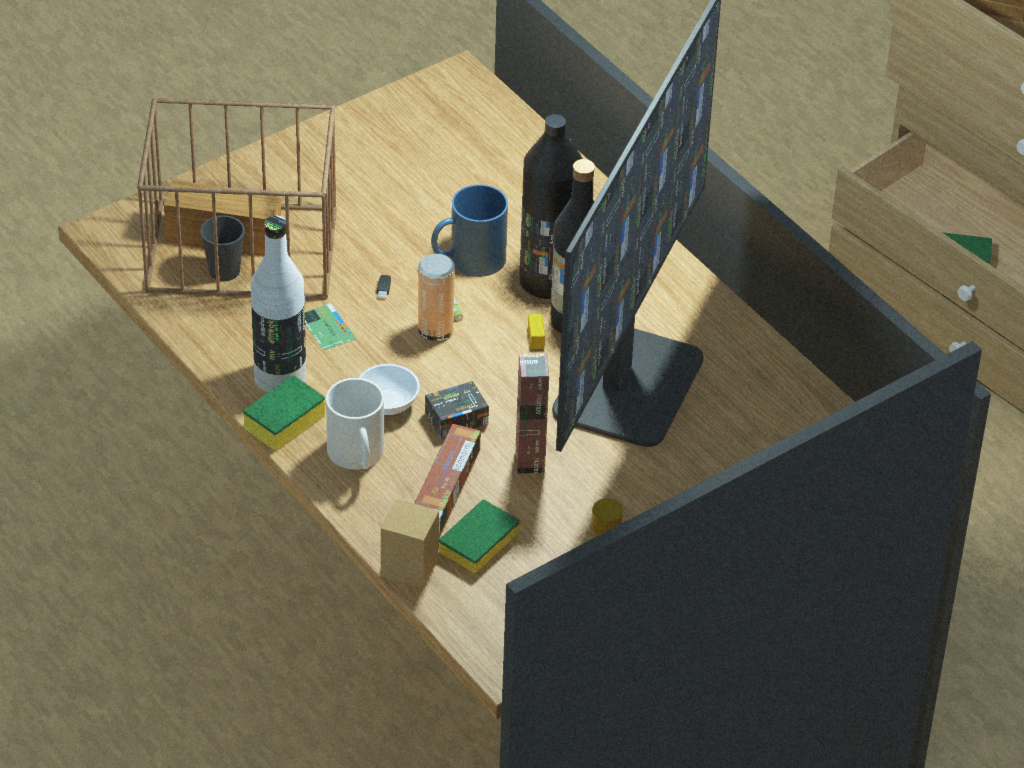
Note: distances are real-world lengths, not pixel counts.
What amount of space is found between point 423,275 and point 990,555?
1308 millimetres

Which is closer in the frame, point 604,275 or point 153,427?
point 604,275

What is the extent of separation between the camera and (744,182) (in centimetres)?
495.7

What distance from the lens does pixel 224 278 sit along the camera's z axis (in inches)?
194.50

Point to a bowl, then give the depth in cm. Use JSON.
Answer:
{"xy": [394, 386], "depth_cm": 478.4}

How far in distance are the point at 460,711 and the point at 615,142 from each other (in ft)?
3.106

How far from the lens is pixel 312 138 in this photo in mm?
5185

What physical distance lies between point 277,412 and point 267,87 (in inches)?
71.57

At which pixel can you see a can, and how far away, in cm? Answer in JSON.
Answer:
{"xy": [436, 297], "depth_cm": 479.7}

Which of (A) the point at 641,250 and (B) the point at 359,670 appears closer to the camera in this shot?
(A) the point at 641,250

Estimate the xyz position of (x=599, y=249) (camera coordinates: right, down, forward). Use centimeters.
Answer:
(11.7, -17.9, 438.5)

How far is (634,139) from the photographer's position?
441.0 centimetres

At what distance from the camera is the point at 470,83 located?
5.291 m

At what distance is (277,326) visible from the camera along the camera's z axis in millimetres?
4681

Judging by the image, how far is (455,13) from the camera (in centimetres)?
658.0

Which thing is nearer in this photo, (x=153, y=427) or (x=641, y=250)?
(x=641, y=250)

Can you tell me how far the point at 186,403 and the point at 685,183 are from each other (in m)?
1.344

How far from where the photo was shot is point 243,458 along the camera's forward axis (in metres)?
5.689

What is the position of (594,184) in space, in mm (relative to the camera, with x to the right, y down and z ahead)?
(128, -310, 5123)
